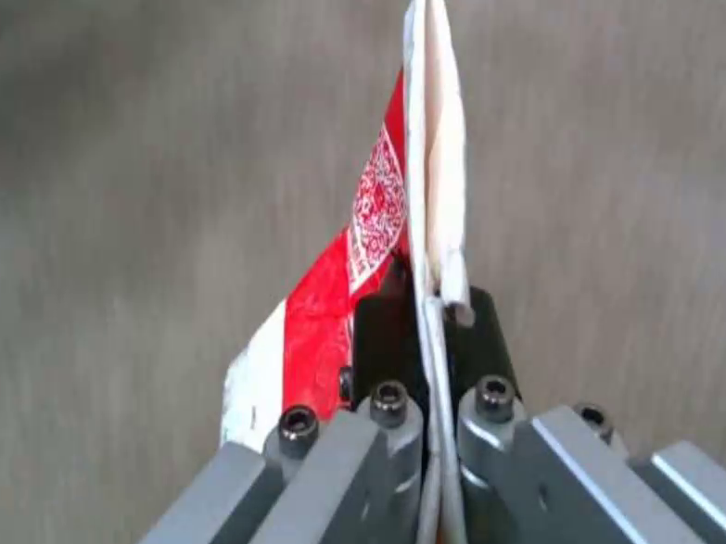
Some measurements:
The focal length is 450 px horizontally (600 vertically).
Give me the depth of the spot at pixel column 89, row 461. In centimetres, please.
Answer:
around 22.9 centimetres
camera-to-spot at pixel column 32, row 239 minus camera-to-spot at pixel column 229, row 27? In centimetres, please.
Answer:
around -9.1 centimetres
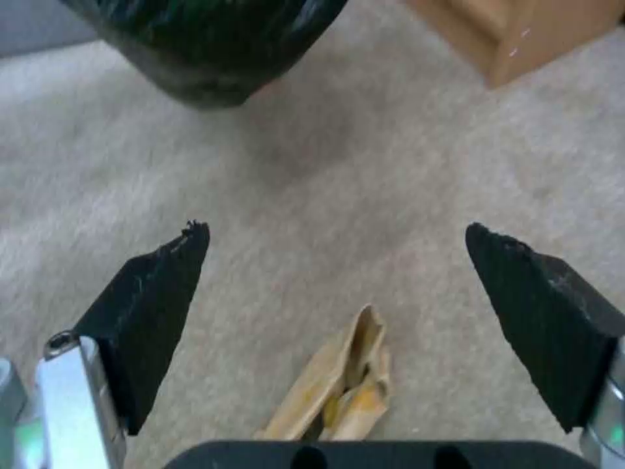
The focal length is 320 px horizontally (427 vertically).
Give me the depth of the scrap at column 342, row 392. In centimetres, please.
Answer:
around 22.9 centimetres
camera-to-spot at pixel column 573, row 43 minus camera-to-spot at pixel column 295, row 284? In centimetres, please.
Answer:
around 18.4 centimetres
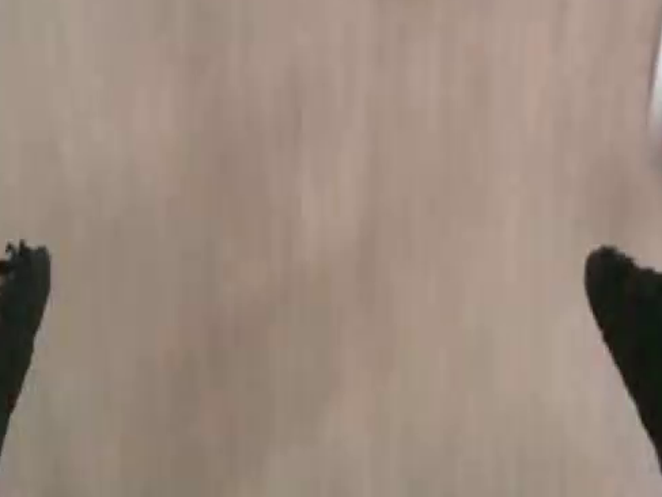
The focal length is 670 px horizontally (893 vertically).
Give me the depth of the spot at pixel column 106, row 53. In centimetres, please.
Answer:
around 29.4 centimetres
